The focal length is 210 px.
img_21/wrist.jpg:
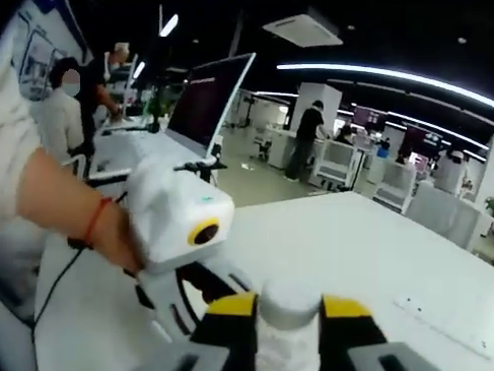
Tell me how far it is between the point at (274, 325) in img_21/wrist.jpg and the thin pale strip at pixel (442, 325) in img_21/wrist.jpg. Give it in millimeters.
402 mm
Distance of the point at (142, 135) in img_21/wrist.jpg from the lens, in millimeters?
622 mm
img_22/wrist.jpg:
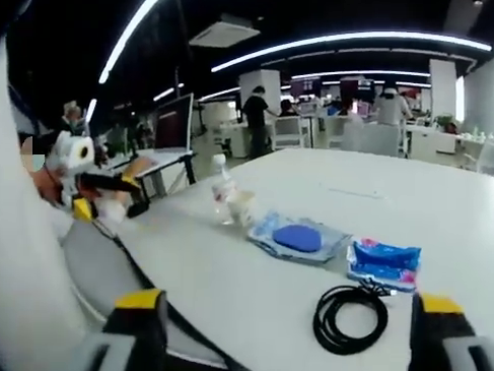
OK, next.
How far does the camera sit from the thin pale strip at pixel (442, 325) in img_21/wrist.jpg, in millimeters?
201 mm
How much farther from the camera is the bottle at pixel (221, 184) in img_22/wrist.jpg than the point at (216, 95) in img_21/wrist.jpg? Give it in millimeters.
69 mm
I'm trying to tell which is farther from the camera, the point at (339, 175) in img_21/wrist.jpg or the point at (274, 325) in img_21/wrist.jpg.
the point at (339, 175) in img_21/wrist.jpg
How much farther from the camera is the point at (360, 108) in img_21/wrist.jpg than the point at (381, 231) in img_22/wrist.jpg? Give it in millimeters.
2671 mm
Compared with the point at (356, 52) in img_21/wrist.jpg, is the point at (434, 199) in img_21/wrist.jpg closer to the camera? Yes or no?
yes
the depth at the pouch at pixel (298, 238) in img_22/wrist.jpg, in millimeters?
423 mm
